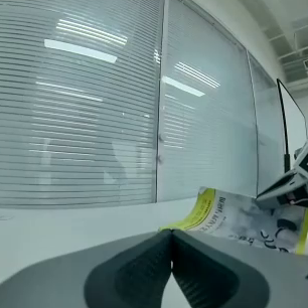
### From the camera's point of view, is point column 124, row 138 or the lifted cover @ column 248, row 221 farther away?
Point column 124, row 138 is more distant.

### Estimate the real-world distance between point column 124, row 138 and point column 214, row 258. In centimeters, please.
Around 56.7 centimeters, point to point.

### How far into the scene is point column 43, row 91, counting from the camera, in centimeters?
It's 45.2 centimeters away.

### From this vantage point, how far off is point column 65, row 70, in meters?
Approximately 0.490 meters.

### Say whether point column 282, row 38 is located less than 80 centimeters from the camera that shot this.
No

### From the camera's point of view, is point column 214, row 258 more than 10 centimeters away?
No

